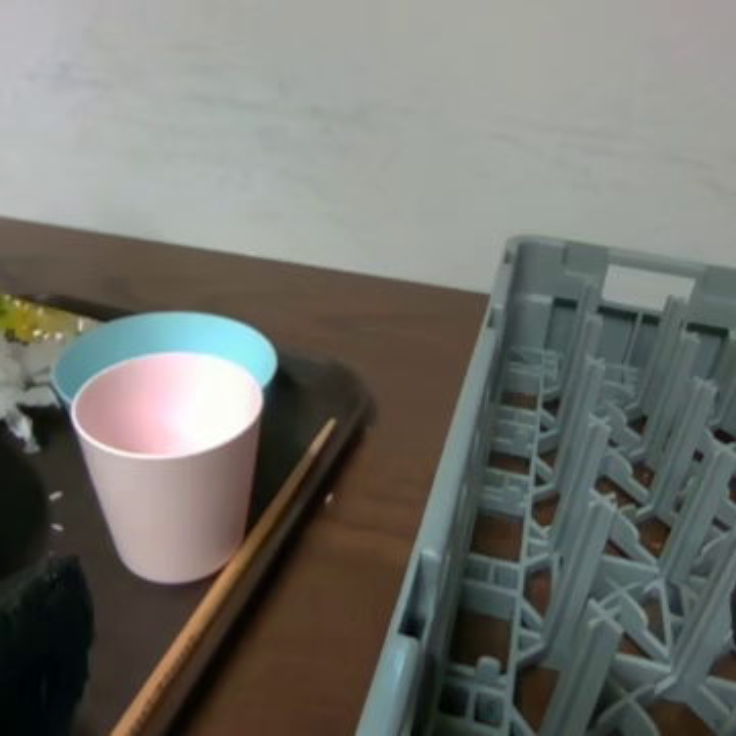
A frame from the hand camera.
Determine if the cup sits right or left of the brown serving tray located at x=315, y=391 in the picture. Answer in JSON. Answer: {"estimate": "left"}
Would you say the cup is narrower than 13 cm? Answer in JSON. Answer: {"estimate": true}
